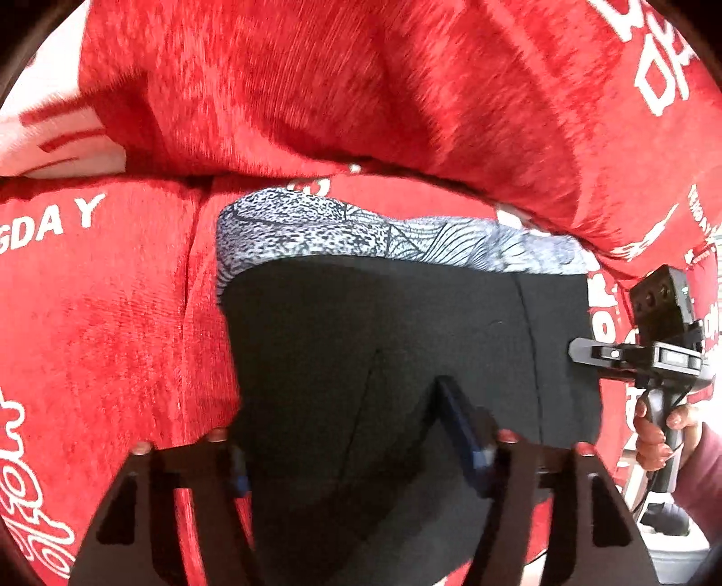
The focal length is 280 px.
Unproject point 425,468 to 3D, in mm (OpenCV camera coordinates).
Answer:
(27, 69, 103)

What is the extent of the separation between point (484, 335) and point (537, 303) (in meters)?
0.060

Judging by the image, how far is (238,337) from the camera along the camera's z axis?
10.7 centimetres

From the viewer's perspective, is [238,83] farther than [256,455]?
Yes

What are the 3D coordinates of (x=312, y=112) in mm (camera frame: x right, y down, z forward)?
(-32, -124, 143)

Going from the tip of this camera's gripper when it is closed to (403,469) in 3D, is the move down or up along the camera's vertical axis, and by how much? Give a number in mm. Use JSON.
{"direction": "down", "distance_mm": 32}

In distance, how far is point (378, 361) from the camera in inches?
4.40

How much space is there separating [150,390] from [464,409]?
17.2cm

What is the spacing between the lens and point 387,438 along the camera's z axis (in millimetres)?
103

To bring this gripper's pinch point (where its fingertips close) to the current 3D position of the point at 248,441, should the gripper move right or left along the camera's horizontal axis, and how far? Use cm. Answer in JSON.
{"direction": "left", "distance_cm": 4.2}

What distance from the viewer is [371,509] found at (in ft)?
0.297

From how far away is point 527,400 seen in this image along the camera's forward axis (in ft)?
0.447

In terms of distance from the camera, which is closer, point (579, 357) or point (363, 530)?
point (363, 530)

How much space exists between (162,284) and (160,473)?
0.438 ft

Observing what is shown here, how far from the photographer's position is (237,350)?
106 millimetres

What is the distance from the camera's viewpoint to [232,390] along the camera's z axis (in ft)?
0.469

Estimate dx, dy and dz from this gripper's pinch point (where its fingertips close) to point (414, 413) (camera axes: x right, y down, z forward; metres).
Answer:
(0.022, 0.009, -0.021)

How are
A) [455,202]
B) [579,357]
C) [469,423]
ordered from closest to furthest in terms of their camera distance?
[469,423]
[579,357]
[455,202]

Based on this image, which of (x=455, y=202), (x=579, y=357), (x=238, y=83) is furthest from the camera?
(x=455, y=202)

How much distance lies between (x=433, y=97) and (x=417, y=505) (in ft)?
0.702

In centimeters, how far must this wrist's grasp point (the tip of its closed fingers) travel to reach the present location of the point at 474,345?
5.8

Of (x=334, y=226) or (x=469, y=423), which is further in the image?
(x=334, y=226)

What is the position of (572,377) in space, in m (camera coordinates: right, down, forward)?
(0.152, 0.050, 0.155)

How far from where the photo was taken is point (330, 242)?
0.119 meters

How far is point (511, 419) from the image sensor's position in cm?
12.9

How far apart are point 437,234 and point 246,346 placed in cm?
10.7

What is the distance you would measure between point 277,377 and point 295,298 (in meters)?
0.033
